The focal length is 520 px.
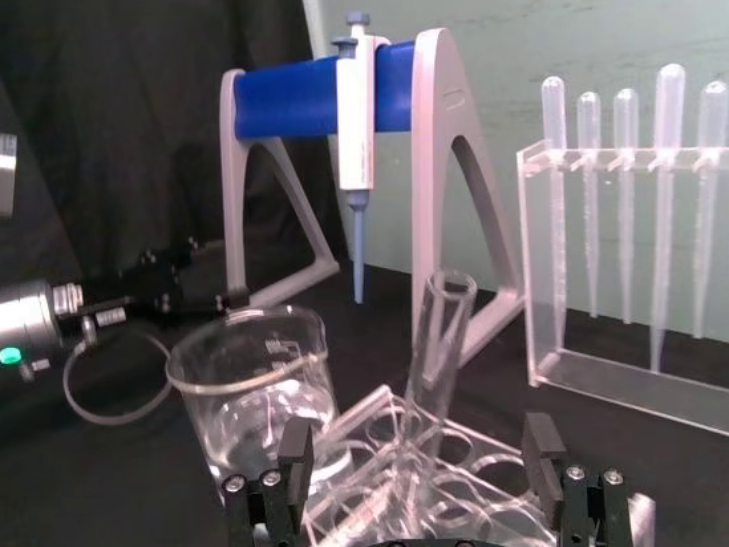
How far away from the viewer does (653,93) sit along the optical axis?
25.66 inches

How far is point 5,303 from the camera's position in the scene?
40.2 centimetres

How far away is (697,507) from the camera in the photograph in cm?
29.2

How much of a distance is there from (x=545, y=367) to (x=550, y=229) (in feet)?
0.389

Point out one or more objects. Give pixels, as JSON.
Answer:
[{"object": "tube", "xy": [437, 344]}]

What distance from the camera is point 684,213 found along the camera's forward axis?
688 millimetres

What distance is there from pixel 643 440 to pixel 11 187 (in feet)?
1.463

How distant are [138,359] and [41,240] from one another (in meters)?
0.347

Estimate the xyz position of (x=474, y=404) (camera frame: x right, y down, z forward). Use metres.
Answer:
(0.087, 0.103, 0.410)

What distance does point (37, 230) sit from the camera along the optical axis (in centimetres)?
78.3

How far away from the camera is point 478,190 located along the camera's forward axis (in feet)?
1.521

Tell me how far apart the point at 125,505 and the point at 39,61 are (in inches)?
25.50

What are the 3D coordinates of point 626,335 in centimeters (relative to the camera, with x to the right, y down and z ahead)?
(22.9, 5.4, 45.1)

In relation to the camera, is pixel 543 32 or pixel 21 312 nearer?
pixel 21 312

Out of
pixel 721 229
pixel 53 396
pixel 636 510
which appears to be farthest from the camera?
pixel 721 229

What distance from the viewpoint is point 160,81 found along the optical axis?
843mm

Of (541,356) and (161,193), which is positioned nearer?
(541,356)

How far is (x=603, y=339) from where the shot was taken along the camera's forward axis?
0.454 meters
